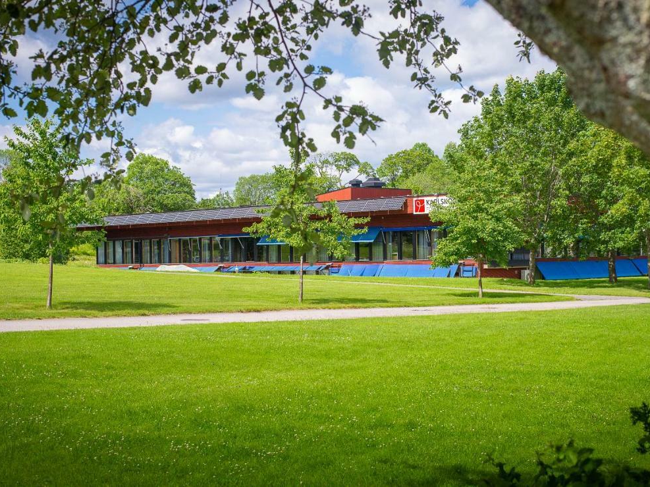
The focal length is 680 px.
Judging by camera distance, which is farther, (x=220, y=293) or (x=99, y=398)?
(x=220, y=293)

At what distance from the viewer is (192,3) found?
16.6ft

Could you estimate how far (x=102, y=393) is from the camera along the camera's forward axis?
8.73m

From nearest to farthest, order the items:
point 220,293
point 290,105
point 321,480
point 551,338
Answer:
point 290,105, point 321,480, point 551,338, point 220,293

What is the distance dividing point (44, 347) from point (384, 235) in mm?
36178

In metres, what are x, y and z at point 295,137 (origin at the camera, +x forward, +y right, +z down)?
(4.65, -0.20, -0.72)

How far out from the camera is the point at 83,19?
16.0ft

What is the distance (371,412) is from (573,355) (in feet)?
16.9

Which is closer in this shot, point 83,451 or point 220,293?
point 83,451

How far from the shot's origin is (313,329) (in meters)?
15.1

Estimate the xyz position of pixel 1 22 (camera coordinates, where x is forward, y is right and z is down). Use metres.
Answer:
(4.11, -1.90, -1.30)

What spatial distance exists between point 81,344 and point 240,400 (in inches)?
215

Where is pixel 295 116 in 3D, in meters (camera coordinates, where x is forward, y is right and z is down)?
(4.69, -0.20, -0.87)

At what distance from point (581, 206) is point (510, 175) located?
4.73 m

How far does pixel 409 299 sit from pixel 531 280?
13746 mm

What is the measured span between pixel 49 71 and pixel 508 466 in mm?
4736

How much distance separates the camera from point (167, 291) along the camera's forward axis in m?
29.9

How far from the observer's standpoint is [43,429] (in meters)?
7.13

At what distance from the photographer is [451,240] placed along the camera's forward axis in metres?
27.2

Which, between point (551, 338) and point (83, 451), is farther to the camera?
point (551, 338)

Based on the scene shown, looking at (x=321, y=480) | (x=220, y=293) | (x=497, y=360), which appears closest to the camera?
(x=321, y=480)

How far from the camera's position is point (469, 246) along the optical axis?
87.7 ft

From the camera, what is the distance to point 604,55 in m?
1.45
